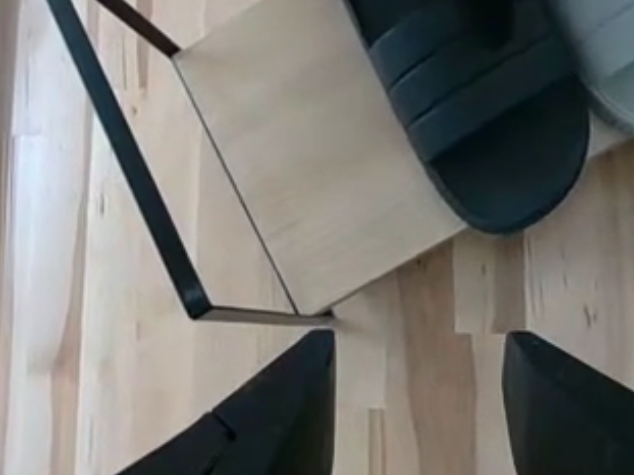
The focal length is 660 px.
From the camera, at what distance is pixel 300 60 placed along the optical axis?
0.421 metres

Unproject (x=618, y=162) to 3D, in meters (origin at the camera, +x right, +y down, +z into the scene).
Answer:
(0.190, -0.048, 0.401)

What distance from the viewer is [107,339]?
48.7 cm

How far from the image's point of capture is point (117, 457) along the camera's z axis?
0.472 meters

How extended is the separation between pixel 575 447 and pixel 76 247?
477mm

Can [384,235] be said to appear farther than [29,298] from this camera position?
No

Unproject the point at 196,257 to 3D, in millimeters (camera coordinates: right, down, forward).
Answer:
(-84, 15, 475)

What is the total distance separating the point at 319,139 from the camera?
41.1 centimetres

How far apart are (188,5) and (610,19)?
31.2cm

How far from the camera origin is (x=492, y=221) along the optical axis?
1.070ft

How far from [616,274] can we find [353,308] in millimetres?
168

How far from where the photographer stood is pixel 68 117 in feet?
1.708

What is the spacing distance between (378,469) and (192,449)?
0.380 meters

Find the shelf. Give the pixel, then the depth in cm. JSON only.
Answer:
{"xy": [306, 143], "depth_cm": 41.3}

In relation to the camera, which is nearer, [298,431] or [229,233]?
[298,431]

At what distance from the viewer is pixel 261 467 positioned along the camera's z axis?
0.061m

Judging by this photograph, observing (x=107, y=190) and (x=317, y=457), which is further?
(x=107, y=190)

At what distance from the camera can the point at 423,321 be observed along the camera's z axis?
0.423m
